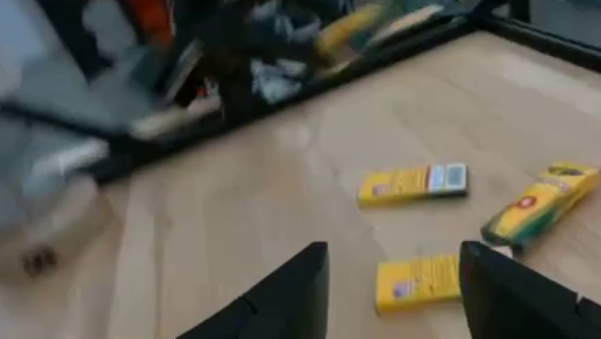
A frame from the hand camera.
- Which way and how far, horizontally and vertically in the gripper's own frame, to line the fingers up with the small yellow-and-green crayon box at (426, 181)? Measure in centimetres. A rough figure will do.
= right: 5, down: 8
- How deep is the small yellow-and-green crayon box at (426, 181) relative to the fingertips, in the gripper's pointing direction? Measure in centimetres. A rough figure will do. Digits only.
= 27
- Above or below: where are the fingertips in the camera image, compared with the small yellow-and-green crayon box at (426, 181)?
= below
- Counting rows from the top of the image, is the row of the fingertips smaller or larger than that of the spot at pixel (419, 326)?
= smaller
